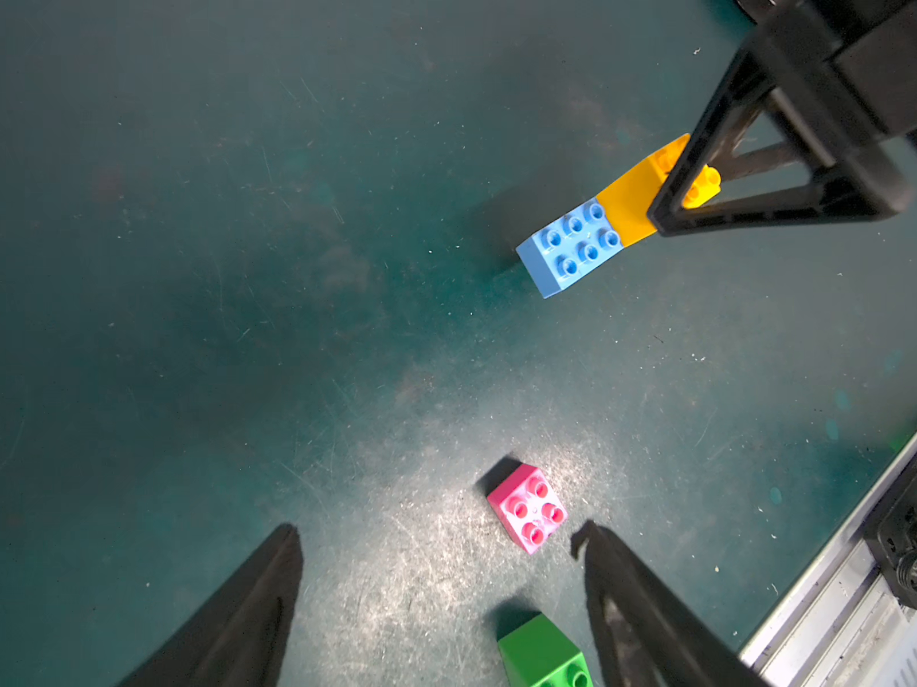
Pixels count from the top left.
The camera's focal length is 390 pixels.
- Based on the image, should the gripper go left or right to approach the green brick at (544, 659)?
- right
- the move from the blue brick at (574, 244) to the green brick at (544, 659) in camera left/right, up/down, forward/back? In cm, please.
- 1.8 cm to the left / 19.6 cm down / 1.0 cm back
